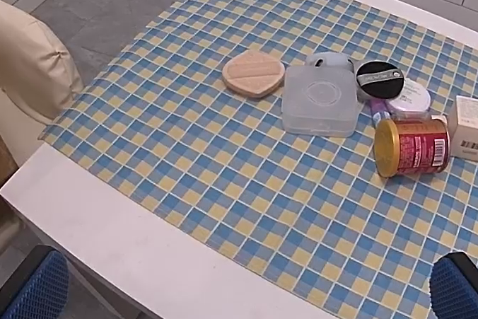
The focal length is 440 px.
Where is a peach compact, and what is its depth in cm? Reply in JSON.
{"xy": [254, 74], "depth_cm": 48.5}
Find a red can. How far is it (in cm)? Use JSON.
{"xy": [411, 145], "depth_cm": 38.1}
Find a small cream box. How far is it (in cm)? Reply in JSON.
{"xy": [476, 120], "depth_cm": 39.9}
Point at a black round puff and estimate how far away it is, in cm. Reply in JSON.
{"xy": [378, 80], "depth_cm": 46.1}
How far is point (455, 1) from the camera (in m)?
1.253
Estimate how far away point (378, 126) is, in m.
0.418
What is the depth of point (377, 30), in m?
0.568
